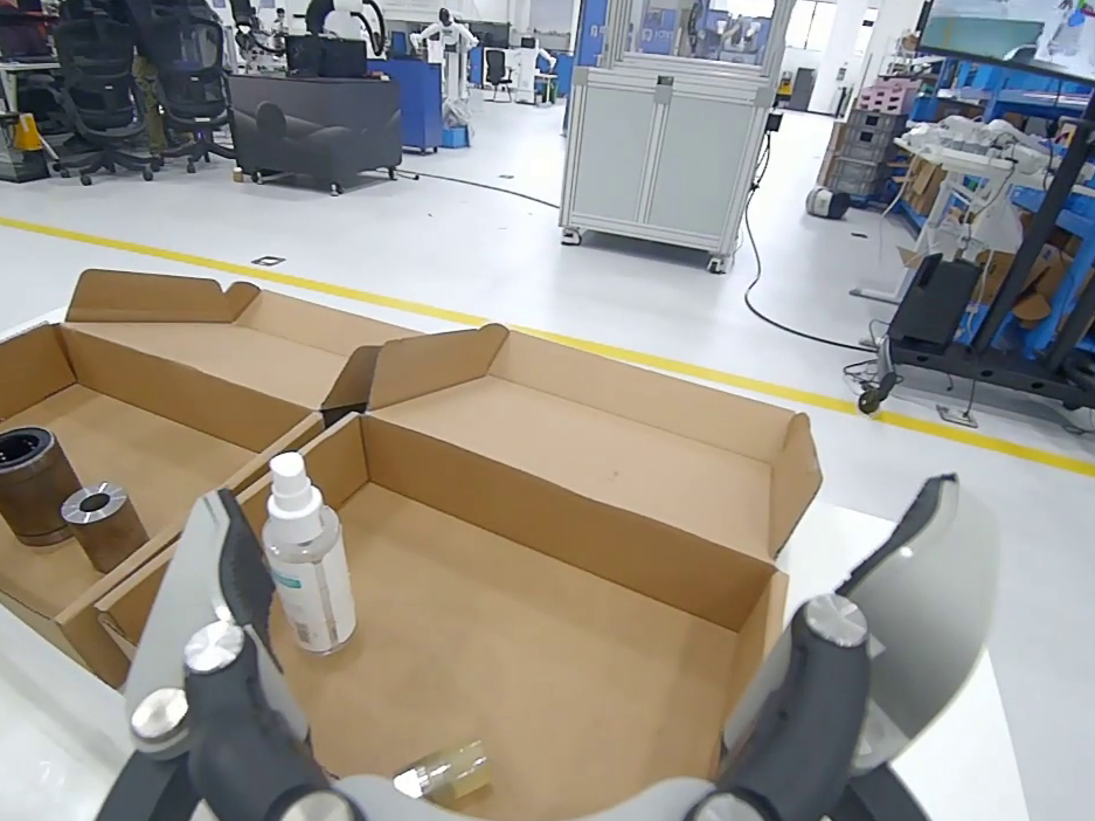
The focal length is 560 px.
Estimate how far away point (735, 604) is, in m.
0.361
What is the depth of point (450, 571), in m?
0.395
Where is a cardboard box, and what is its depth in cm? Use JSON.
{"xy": [539, 619], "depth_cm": 37.0}
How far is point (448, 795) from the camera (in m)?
0.279
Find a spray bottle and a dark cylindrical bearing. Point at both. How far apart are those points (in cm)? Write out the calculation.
Spray bottle: at (300, 538), depth ≈ 28.5 cm
Dark cylindrical bearing: at (25, 474), depth ≈ 35.2 cm
Difference in the image plane ≈ 21.7 cm
Depth difference = 35.2 − 28.5 = 6.7 cm
Total distance = √(difference in the image plane² + depth difference²) = √(21.7² + 6.7²) = 22.7 cm
